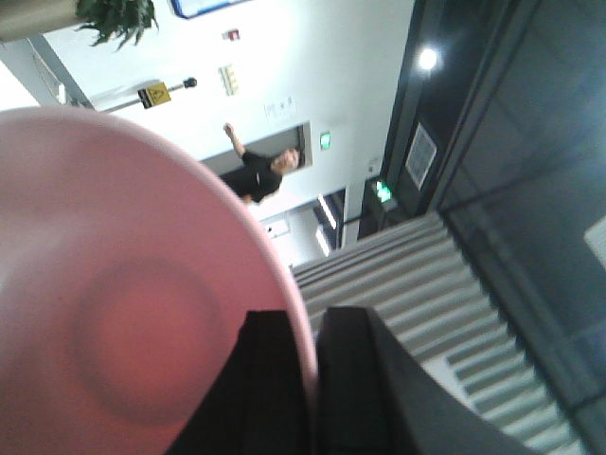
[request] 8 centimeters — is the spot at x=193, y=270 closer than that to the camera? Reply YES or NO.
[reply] NO
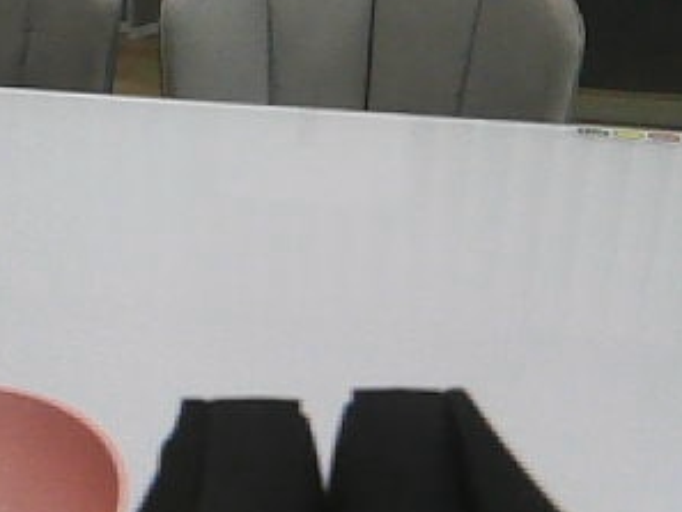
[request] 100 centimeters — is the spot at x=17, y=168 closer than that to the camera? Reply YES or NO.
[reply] YES
